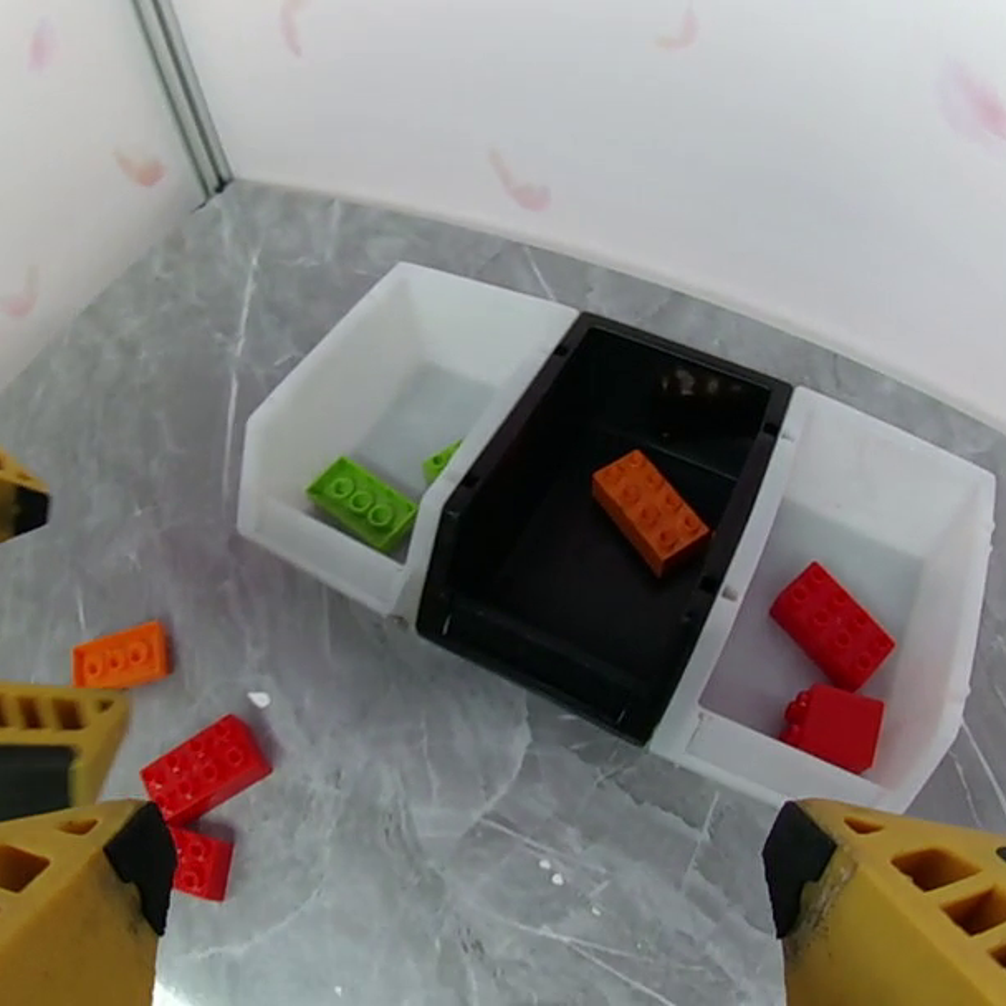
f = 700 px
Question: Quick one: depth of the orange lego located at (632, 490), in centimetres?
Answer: About 35.6 cm from the camera.

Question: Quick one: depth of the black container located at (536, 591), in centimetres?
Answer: About 35.7 cm from the camera.

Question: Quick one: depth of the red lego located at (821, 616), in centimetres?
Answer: About 30.1 cm from the camera.

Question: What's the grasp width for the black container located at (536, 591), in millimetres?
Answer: About 117 mm, judging by the image.

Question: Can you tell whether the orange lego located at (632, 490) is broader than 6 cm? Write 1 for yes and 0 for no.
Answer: 0

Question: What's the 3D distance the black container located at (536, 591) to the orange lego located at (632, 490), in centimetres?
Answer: About 7.3 cm, straight-line.

